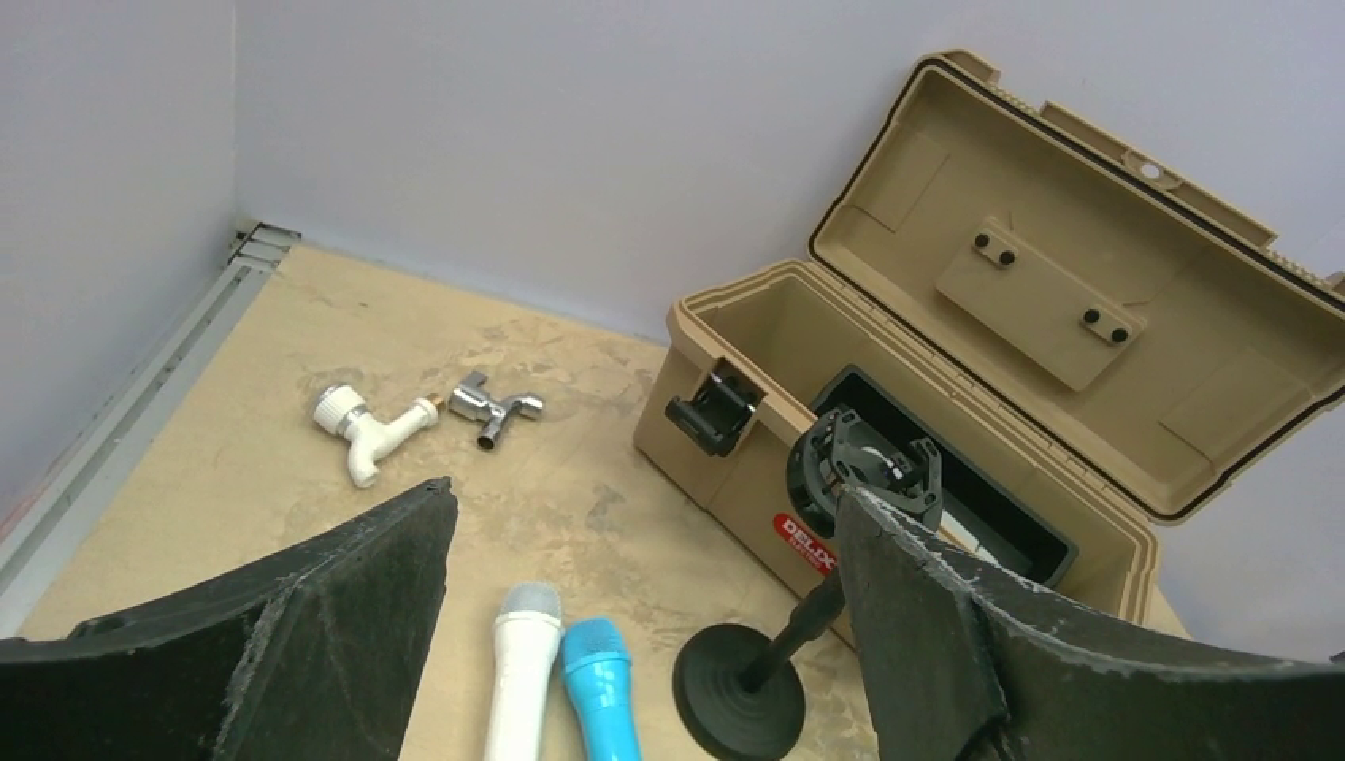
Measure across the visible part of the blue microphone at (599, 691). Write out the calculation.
Actual size: about 4.0 cm
Endpoints: (570, 695), (630, 687)
Apparent size = sqrt((630 - 570)^2 + (695 - 687)^2) = 61 px
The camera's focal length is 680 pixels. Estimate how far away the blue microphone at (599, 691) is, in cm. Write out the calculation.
Distance = focal length * actual size / apparent size = 680 * 4.0 / 61 = 44.6 cm
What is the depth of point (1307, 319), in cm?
53.6
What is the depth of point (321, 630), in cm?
9.0
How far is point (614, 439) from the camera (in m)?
0.69
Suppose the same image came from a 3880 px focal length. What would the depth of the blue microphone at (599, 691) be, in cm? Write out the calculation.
Distance = focal length * actual size / apparent size = 3880 * 4.0 / 61 = 254.4 cm
